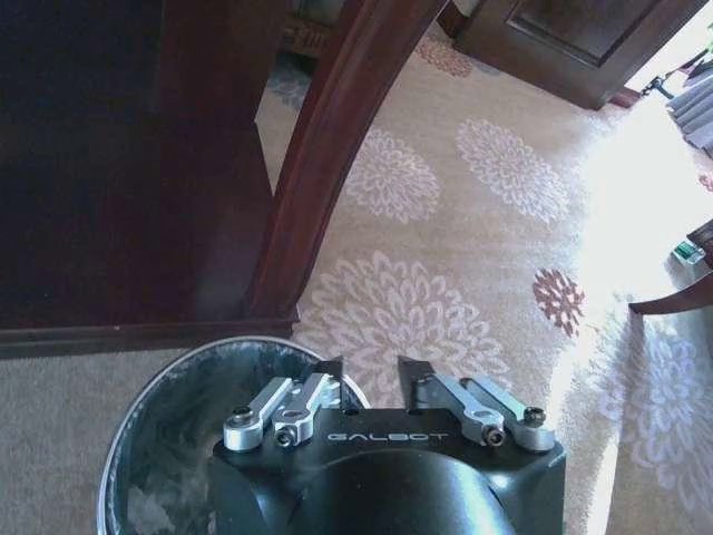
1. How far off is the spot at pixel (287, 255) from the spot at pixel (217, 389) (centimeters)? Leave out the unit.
19.9
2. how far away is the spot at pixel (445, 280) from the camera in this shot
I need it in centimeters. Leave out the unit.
95.2
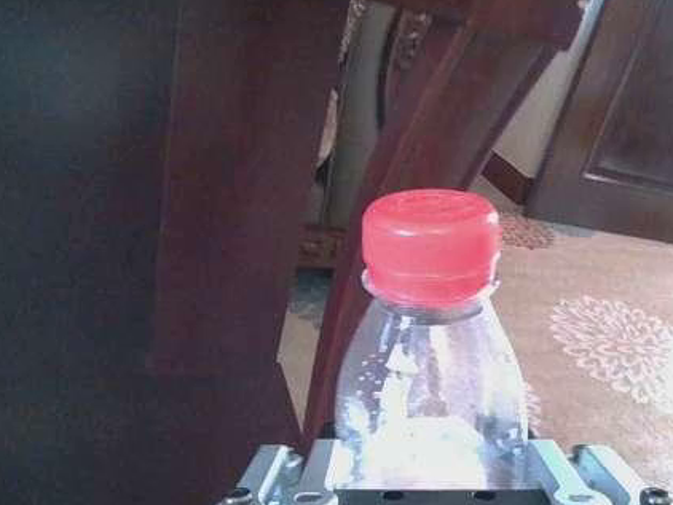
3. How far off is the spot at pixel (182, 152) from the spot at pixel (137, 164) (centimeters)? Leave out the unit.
5.7
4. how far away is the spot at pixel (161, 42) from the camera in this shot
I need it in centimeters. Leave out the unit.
67.6
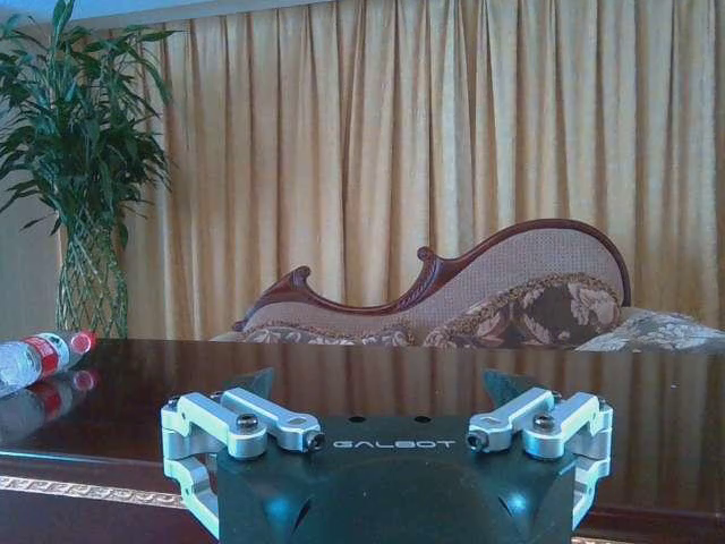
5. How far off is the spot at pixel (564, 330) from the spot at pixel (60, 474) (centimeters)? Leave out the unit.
150.8
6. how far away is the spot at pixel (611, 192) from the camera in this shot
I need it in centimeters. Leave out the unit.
226.8
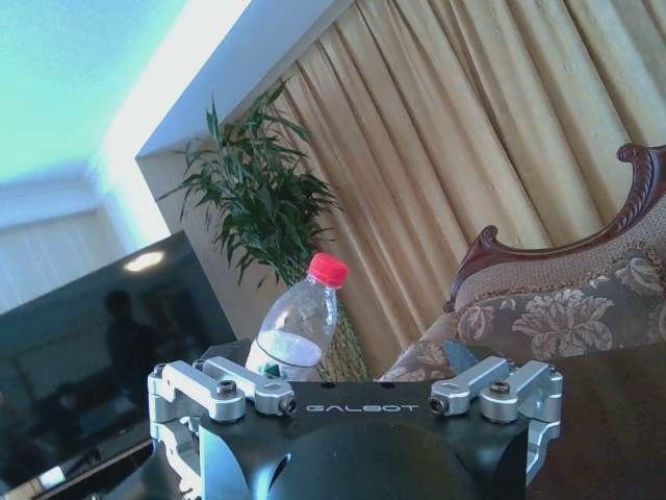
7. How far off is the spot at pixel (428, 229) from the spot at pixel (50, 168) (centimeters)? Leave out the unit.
262.5
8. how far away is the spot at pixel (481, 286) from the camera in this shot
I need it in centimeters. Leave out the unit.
170.5
